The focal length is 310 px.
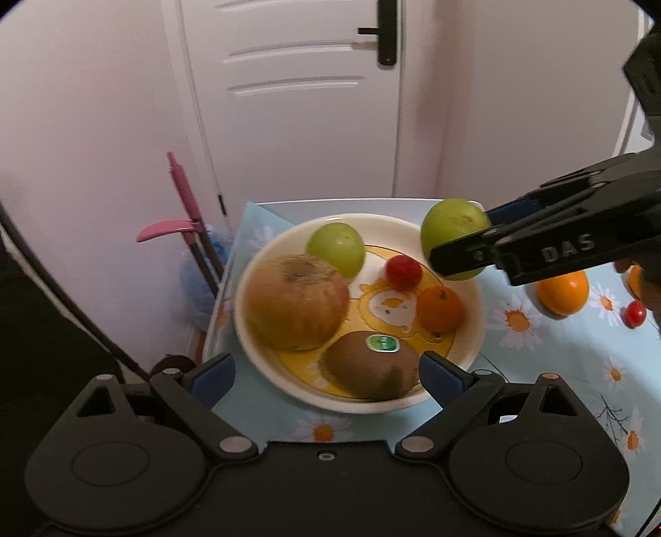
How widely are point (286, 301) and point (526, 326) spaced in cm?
22.1

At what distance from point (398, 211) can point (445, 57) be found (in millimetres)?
947

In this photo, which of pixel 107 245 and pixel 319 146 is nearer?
pixel 107 245

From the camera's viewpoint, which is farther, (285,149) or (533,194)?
(285,149)

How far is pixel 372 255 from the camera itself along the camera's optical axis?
0.30m

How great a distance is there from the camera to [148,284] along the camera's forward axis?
82.5 centimetres

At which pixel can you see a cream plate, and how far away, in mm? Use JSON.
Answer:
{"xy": [248, 331], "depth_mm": 216}

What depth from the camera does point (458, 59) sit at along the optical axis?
778 millimetres

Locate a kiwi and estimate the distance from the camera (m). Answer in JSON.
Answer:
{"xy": [370, 366], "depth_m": 0.185}

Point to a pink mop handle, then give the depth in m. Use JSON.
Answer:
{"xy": [182, 194], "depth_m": 0.399}

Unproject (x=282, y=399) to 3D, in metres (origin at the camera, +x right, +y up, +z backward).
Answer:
(-0.033, -0.083, -0.212)

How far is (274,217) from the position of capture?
1.043ft

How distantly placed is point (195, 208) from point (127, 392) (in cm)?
40.3

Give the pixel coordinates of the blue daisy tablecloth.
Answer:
[559, 368]

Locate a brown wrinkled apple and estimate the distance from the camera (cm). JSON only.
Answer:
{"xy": [296, 302], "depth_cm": 19.1}

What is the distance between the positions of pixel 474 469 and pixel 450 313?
0.610 feet

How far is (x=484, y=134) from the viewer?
0.75m

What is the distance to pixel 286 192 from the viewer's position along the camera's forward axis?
1.27 metres

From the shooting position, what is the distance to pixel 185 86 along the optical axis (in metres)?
0.87

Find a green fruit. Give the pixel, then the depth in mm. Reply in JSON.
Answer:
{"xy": [336, 249], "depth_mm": 245}

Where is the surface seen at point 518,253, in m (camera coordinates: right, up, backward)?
(0.073, 0.012, -0.100)

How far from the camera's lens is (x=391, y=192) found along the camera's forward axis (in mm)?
1270

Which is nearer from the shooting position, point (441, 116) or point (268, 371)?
point (268, 371)
